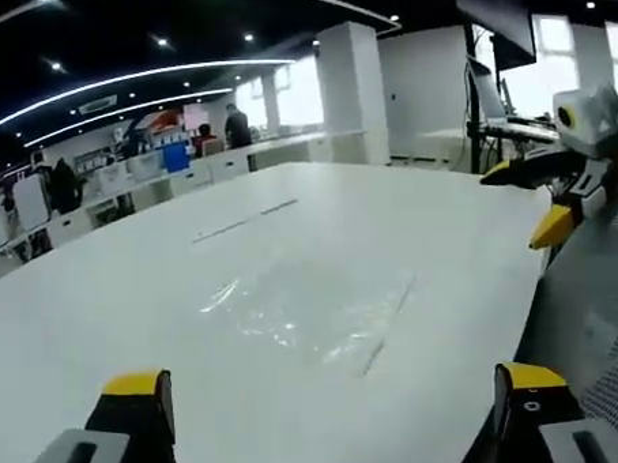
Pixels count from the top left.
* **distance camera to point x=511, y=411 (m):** 0.06
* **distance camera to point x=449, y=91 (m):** 3.94
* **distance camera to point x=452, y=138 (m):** 2.04
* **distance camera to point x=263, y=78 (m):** 5.42
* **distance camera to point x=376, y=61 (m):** 4.03
